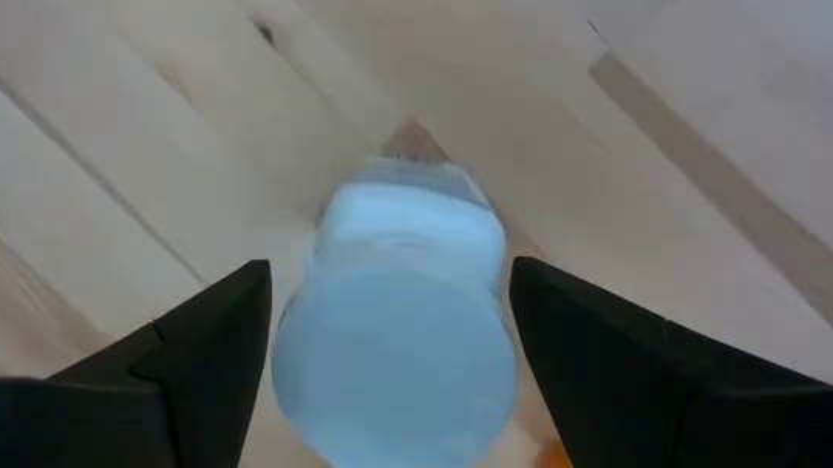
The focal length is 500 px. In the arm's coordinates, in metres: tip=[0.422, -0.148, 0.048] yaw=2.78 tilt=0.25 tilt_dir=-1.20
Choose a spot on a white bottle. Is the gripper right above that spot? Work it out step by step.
White bottle: at (393, 360)
Where the gripper would land: (391, 282)
Offset right in the image ≈ 0.003 m
Offset up in the image ≈ 0.000 m
Image right, in the arm's axes = (cos(yaw), sin(yaw)) = (cos(2.78), sin(2.78)) = (-0.935, 0.354)
Image up, in the arm's axes = (-sin(yaw), cos(yaw)) = (-0.354, -0.935)
Move = offset right · image right + offset up · image up = 0.003 · (-0.935, 0.354) + 0.000 · (-0.354, -0.935) = (-0.003, 0.001) m
New position = tip + move = (0.422, -0.148) + (-0.003, 0.001) = (0.419, -0.147) m
Distance to move = √((-0.003)² + 0.001²) = 0.003 m
Lined up (within 0.02 m)? 0.003 < 0.02, so yes
